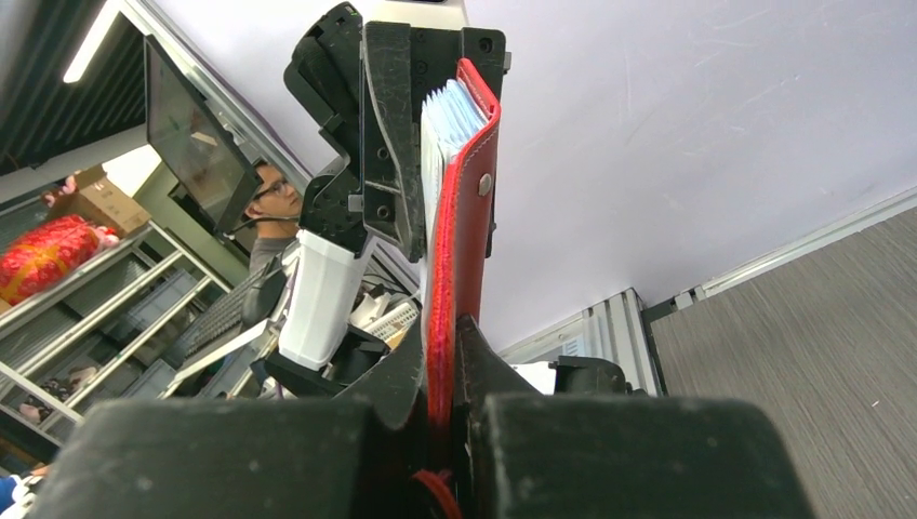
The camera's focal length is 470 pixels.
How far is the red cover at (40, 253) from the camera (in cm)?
311.4
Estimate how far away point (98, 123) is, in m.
3.837
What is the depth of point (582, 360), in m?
0.469
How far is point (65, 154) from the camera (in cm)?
376.7
